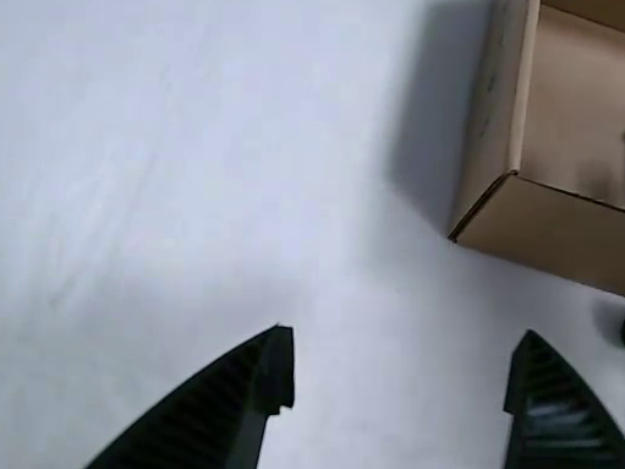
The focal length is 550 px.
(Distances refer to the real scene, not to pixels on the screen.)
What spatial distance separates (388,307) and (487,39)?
0.159 meters

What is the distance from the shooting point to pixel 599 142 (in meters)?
0.266

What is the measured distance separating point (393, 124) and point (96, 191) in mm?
132

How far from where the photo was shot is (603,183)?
25.4cm

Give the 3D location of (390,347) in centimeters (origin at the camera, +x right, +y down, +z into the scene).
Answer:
(2.9, 4.2, 20.2)

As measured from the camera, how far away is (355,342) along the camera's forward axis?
7.89 inches

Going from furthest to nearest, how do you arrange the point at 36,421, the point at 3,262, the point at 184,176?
the point at 184,176
the point at 3,262
the point at 36,421

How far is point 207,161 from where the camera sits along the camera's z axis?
0.757 feet

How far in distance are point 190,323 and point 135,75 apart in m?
0.119

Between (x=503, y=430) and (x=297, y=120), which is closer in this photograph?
(x=503, y=430)

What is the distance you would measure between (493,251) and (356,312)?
65mm

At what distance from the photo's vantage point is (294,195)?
0.229m

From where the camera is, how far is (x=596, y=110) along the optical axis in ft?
0.906

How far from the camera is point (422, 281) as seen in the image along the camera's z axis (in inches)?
8.55

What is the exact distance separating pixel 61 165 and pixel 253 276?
0.087 m

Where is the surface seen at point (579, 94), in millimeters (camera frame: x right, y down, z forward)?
(134, -70, 280)

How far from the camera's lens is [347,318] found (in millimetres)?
205

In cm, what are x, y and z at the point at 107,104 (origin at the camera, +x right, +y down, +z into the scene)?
(-8.6, -5.4, 23.7)

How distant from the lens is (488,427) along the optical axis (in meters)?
0.192

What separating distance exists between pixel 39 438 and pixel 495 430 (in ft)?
0.494

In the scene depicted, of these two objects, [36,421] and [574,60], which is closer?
[36,421]

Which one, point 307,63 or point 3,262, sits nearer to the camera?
point 3,262

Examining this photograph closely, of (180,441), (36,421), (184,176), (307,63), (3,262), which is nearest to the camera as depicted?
(180,441)
